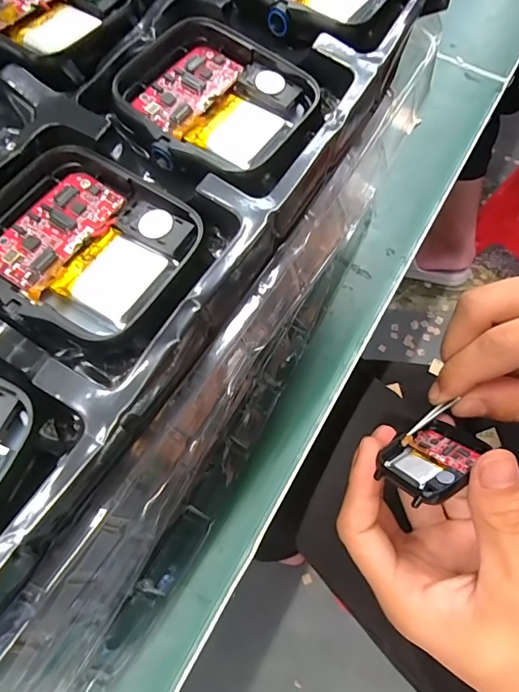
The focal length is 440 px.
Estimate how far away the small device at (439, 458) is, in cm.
20.1
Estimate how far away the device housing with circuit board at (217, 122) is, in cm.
10.7
